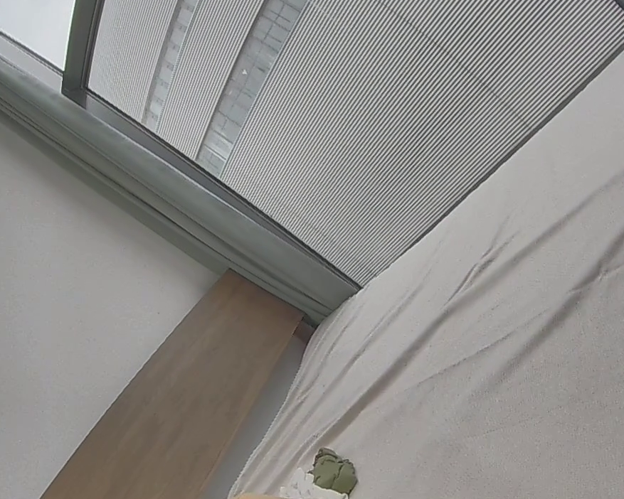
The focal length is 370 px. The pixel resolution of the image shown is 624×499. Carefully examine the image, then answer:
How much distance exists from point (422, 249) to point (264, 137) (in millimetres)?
750

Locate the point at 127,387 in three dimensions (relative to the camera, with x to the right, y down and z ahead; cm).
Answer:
(-61.2, 43.6, 107.5)

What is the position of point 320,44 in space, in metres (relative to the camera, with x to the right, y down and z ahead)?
(0.028, -0.683, 1.172)

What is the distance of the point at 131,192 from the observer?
151.0 cm

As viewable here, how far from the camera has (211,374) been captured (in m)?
1.240

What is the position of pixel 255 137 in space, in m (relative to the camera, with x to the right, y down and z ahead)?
(-0.220, -0.441, 1.437)

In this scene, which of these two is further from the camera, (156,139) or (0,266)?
(156,139)

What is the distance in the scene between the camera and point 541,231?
0.561 m

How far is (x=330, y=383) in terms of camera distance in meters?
0.957

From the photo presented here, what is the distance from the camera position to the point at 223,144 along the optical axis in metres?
1.501

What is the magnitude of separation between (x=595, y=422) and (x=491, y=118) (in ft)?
3.459

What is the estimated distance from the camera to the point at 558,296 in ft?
1.382

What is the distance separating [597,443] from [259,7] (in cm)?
141.9

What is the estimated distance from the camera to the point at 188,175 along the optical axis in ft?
5.045

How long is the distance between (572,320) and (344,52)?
1086 millimetres

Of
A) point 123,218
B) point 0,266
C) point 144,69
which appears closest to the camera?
point 0,266

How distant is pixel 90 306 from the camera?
125.2 centimetres

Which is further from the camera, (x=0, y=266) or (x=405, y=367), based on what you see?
(x=0, y=266)

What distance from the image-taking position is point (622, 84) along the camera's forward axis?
23.78 inches

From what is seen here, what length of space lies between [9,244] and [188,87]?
3.118ft

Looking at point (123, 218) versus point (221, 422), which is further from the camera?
point (123, 218)

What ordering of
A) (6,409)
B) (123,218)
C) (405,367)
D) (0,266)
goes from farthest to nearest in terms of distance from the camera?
(123,218)
(0,266)
(6,409)
(405,367)

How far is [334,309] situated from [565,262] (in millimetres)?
1122
